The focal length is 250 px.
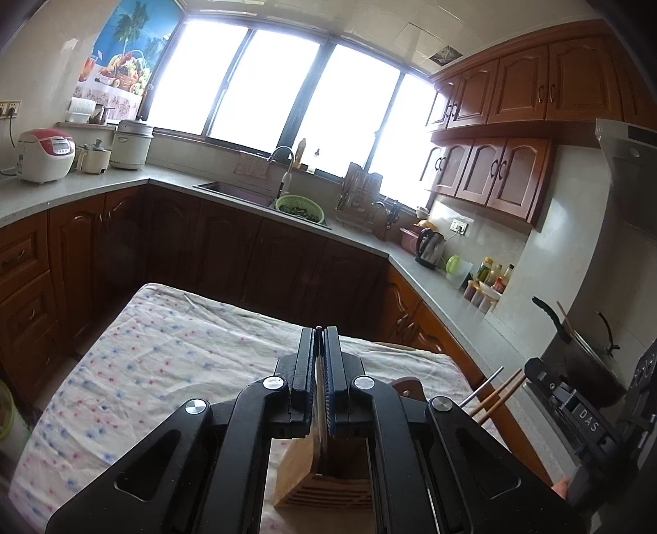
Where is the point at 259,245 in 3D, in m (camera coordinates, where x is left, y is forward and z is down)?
(0.296, 1.306, -0.126)

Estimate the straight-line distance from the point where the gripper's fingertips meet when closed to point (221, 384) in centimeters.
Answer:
26.7

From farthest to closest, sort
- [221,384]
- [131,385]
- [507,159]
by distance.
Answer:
[507,159] > [221,384] > [131,385]

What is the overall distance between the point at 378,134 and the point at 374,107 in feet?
0.807

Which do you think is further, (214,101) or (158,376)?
(214,101)

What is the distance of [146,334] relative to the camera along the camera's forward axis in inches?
13.21

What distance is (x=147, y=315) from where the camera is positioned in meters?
0.374

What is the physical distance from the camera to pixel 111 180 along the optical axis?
2.798 ft

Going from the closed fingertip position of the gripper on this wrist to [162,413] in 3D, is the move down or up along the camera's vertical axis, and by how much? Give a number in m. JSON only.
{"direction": "down", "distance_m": 0.143}

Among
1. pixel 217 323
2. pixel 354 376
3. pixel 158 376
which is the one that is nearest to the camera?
pixel 354 376

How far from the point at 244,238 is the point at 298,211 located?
1.343 ft

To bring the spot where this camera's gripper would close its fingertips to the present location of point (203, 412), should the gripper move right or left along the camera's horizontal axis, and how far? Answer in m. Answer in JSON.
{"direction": "left", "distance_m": 0.033}

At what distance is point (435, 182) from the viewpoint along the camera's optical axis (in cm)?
153.5

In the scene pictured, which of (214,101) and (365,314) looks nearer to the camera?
(365,314)

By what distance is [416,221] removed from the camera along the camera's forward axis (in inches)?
74.69

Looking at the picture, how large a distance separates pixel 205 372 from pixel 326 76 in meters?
2.151

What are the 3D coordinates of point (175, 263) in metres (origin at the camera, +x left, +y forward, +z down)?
(0.805, 1.301, -0.037)

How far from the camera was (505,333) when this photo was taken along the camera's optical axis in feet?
2.574

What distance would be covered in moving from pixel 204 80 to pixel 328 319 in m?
2.106

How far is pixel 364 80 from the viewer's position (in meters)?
1.637

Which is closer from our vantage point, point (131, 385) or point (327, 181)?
point (131, 385)

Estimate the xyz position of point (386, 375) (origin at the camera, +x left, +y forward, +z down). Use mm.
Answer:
(-143, 472, 215)

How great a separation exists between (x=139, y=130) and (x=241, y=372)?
1.511m

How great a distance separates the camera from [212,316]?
1.488 feet

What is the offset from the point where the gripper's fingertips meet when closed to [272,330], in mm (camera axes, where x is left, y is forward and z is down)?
(85, 350, 85)

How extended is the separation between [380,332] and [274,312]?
61.8cm

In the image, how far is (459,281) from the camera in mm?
1250
